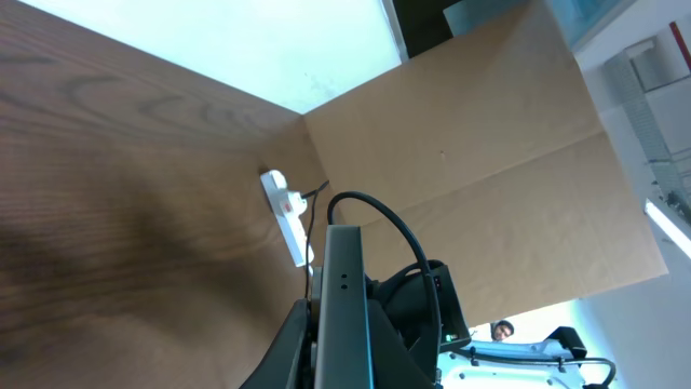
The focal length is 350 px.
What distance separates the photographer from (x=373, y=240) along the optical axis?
3.657 feet

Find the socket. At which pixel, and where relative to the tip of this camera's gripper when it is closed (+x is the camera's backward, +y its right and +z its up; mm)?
[287, 205], offset (-611, -121, 12)

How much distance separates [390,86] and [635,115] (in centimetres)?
264.8

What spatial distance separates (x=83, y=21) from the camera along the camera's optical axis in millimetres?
444

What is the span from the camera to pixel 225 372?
44.2 cm

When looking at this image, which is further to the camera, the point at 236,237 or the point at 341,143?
the point at 341,143

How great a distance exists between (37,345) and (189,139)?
0.354 metres

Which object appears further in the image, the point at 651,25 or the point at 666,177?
the point at 666,177

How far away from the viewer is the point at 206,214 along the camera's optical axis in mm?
531

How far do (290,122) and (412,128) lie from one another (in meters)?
0.365

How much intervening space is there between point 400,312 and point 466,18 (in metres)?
0.983

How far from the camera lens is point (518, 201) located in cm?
97.2

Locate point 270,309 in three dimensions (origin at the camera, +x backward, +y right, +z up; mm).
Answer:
(-585, -130, -191)

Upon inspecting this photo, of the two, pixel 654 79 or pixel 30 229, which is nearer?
pixel 30 229

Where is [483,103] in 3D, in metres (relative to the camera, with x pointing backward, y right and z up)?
(-0.987, 0.381, 0.259)

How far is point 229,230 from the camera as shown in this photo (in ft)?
1.857

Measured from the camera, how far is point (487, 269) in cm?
100.4

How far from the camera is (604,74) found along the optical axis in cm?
275.9
